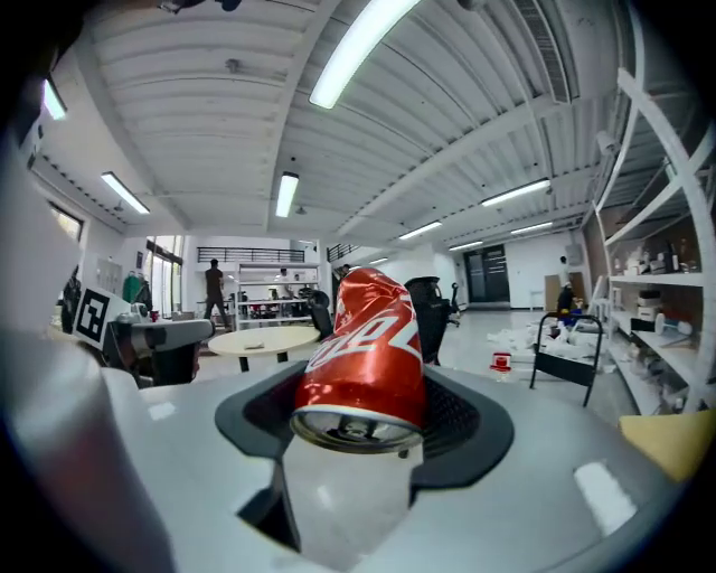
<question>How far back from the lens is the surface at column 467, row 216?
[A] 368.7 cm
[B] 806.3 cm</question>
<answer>A</answer>
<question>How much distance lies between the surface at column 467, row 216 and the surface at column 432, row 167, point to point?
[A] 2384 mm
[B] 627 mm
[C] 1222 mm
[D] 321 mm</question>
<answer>A</answer>
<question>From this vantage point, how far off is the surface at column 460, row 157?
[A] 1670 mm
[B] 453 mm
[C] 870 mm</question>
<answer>A</answer>
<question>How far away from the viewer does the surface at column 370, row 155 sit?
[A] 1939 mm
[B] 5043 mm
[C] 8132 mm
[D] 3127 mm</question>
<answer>A</answer>
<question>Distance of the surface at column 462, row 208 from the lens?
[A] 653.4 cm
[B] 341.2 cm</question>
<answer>B</answer>
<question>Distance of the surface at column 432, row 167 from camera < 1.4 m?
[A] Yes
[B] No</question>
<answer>B</answer>
